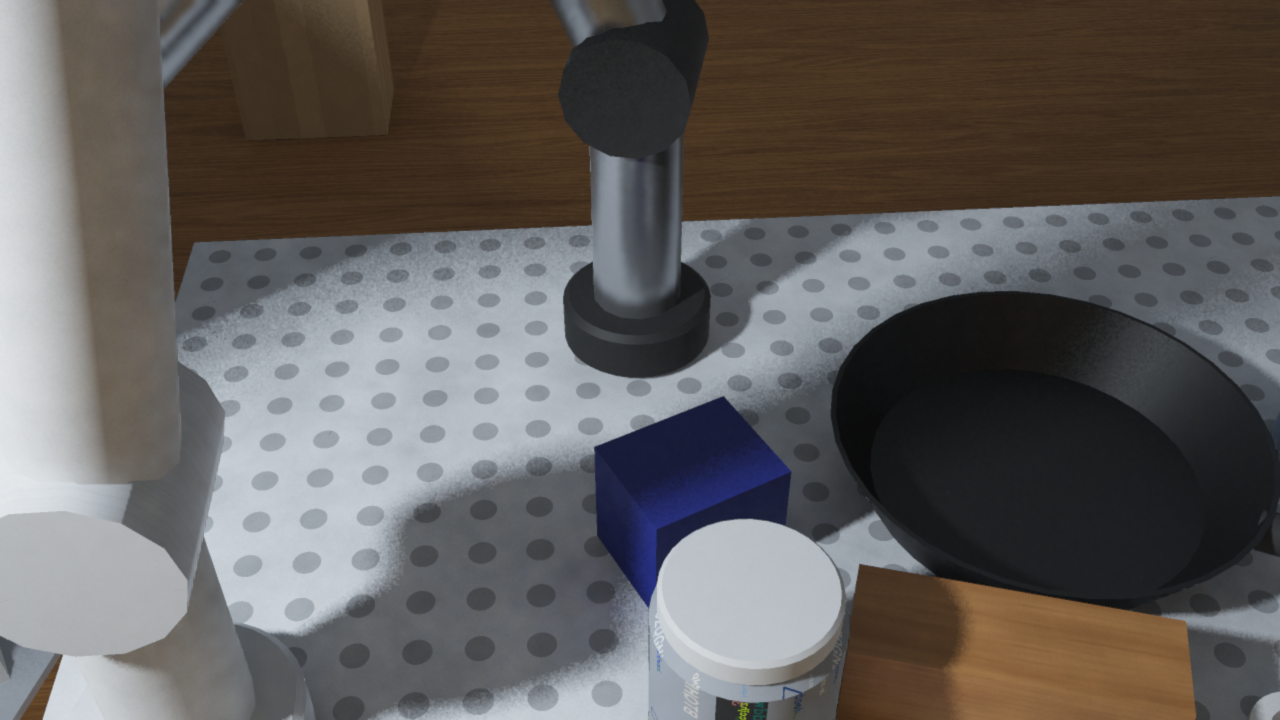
The distance separating the block at (682, 485) and the jar at (747, 627) is roughly 12.9 cm.
The z-distance from the camera to the pan at (1055, 449) is 75.4 cm.
In this image, the depth of the spot at pixel (267, 522) is roughly 71.7 cm.
Measured in 3D, the distance from the pan at (1055, 449) to the spot at pixel (267, 522) is 45.4 cm.
Comparing the spot at pixel (802, 105) with the block at (682, 485), the nearer to the camera is the block at (682, 485).
From where the picture was taken, the jar at (747, 627) is about 52.5 cm away.
